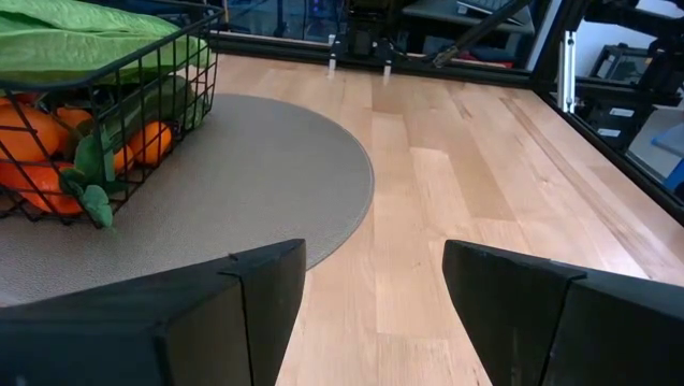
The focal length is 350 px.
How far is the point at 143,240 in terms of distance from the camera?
0.288m

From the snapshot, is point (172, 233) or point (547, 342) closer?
point (547, 342)

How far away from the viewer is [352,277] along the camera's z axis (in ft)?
0.913

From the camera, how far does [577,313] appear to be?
60 millimetres

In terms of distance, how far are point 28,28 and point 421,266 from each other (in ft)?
1.097

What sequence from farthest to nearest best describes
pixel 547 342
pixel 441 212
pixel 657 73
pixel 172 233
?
1. pixel 657 73
2. pixel 441 212
3. pixel 172 233
4. pixel 547 342

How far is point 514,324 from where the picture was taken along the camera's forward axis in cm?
7.6

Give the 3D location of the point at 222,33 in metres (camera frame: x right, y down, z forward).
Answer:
(-0.269, -0.359, 0.787)

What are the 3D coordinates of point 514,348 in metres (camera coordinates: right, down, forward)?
(0.038, 0.035, 0.076)

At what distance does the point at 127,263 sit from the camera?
266 millimetres

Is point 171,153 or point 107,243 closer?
point 107,243

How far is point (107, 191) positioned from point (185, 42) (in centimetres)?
18.1

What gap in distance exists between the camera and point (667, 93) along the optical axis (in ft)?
2.185

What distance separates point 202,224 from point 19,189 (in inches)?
5.69

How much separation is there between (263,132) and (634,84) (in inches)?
29.73

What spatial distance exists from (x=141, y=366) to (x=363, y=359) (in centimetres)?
20.7

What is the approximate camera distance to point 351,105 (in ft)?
1.895

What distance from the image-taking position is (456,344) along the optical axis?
23.7cm

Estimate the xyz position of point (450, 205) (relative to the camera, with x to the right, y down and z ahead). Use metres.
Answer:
(0.117, 0.014, 0.374)

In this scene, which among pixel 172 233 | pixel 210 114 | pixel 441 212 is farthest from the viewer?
pixel 210 114

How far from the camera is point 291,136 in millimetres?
466

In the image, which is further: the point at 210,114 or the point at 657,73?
the point at 657,73

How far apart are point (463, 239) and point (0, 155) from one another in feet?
1.290
